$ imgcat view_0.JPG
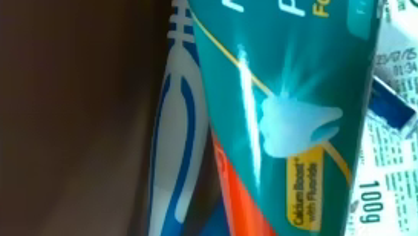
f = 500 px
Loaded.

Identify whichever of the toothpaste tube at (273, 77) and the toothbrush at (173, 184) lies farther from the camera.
The toothbrush
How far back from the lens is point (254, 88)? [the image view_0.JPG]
6.3 centimetres
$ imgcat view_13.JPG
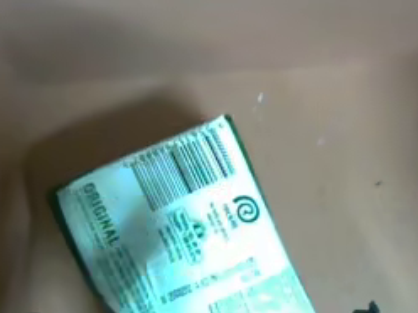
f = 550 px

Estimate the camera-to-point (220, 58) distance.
17.3 centimetres
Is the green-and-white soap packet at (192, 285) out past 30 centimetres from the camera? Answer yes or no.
No
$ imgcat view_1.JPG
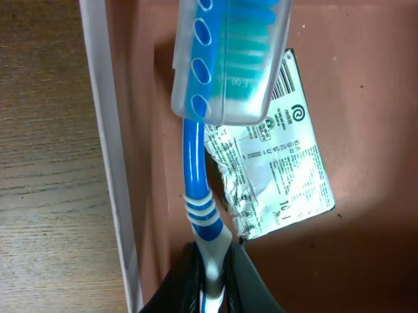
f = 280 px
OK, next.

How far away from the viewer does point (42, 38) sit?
14.0 centimetres
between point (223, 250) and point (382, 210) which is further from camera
Point (382, 210)
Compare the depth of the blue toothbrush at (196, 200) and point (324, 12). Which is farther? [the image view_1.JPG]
Point (324, 12)
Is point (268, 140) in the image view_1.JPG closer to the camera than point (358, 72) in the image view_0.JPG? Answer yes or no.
No
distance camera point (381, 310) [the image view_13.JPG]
17.2 centimetres
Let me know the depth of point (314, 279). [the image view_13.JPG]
17.4 centimetres
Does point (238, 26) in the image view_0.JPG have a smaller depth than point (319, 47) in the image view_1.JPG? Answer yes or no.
Yes
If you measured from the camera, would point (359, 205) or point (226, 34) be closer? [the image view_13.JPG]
Point (226, 34)
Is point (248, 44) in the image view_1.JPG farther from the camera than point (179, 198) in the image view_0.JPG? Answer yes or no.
No
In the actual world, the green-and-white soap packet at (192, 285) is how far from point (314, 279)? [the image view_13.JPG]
4.7 centimetres
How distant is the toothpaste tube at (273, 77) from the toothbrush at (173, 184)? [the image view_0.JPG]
6.0 centimetres
